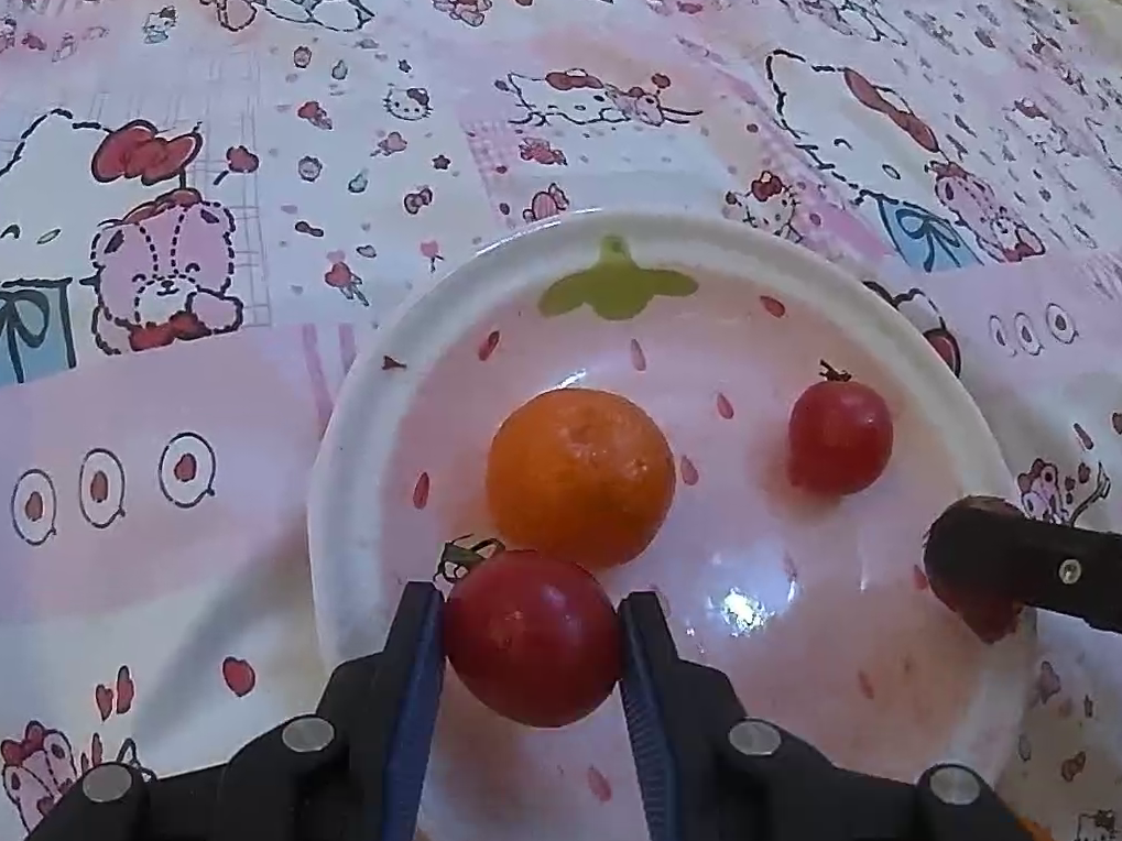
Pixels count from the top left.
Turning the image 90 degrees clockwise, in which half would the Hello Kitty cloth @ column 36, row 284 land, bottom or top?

top

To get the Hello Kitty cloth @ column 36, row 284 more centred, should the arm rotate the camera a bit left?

yes

